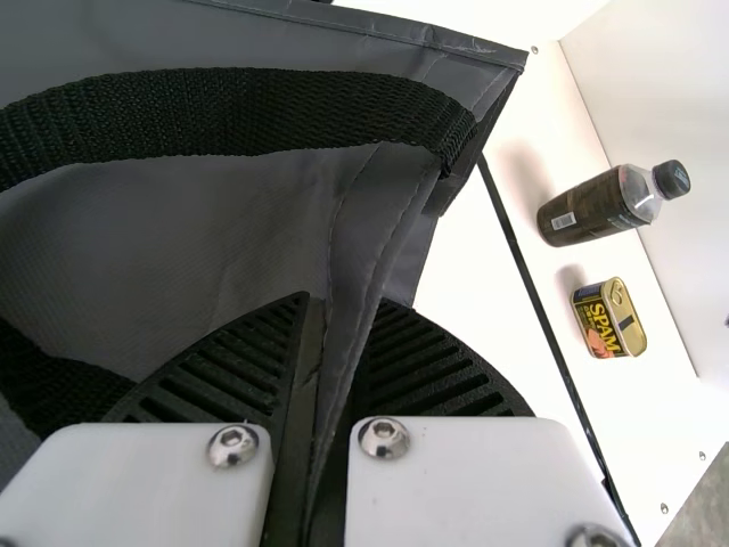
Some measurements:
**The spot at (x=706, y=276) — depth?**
67.6 centimeters

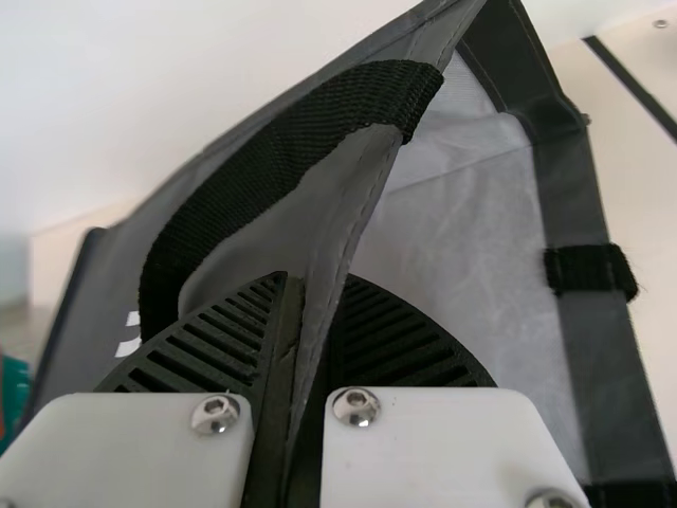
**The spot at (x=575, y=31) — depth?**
52.7 centimeters

